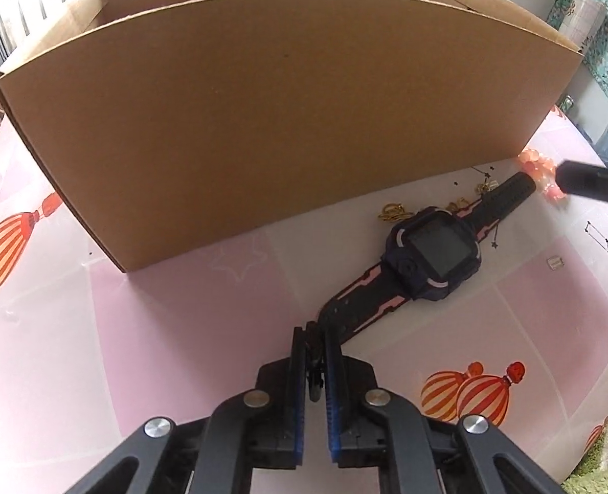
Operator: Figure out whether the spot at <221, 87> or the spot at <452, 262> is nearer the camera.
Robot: the spot at <221, 87>
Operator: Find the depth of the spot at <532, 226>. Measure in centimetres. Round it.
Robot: around 17cm
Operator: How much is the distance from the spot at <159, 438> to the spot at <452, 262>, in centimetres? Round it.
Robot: around 14cm
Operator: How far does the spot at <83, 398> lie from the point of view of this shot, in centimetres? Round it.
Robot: around 11cm
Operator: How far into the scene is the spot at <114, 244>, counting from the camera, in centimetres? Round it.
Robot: around 12cm
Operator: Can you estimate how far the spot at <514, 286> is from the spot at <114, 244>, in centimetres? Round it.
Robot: around 20cm
